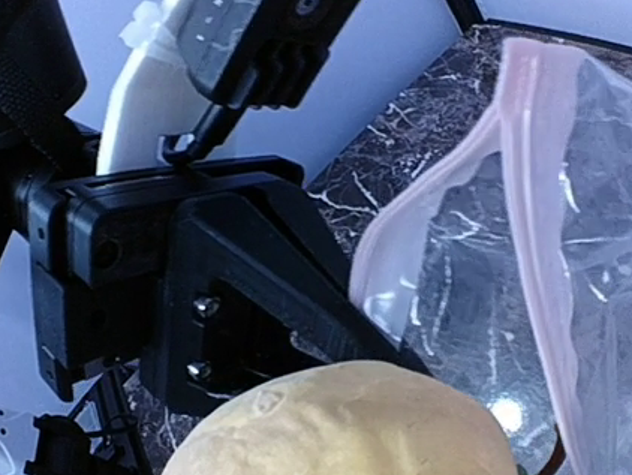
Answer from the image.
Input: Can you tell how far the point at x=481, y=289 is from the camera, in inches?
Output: 16.4 in
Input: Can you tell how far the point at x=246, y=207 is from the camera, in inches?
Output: 5.3 in
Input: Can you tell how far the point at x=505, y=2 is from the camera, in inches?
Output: 24.8 in
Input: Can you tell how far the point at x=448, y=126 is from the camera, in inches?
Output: 22.3 in
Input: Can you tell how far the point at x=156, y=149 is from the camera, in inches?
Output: 5.8 in
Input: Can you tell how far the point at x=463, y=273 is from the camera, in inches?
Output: 17.2 in
